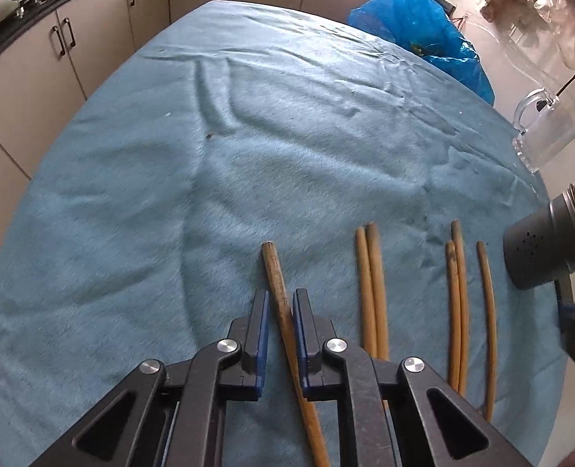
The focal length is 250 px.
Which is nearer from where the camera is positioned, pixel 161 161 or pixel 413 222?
pixel 161 161

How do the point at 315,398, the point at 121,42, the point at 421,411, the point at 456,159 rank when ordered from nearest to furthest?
the point at 421,411 < the point at 315,398 < the point at 456,159 < the point at 121,42

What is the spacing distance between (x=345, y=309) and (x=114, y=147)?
18.9cm

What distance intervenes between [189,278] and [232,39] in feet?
0.870

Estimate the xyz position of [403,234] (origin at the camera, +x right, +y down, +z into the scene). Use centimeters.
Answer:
(8.1, 0.1, 16.4)

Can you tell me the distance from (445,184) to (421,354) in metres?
0.150

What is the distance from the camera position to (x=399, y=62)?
0.932ft

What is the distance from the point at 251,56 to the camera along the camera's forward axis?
0.694ft

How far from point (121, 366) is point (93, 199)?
10.4cm

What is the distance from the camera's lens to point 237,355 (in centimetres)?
7.7

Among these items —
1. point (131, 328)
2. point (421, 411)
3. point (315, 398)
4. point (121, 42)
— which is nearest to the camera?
point (421, 411)

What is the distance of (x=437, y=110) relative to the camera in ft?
0.819

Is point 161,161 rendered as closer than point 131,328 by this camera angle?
No

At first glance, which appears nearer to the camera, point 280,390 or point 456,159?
point 280,390

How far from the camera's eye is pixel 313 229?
0.493ft

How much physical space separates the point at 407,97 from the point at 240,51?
0.197 metres

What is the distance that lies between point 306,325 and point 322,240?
0.066 m

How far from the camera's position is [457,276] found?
0.159 meters

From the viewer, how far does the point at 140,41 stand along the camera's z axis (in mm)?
809

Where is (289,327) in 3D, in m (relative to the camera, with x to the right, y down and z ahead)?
(0.001, 0.048, 0.123)

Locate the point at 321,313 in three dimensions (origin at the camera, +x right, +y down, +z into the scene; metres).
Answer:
(0.019, 0.044, 0.133)

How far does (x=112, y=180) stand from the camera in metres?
0.133

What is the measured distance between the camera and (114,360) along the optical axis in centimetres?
9.7
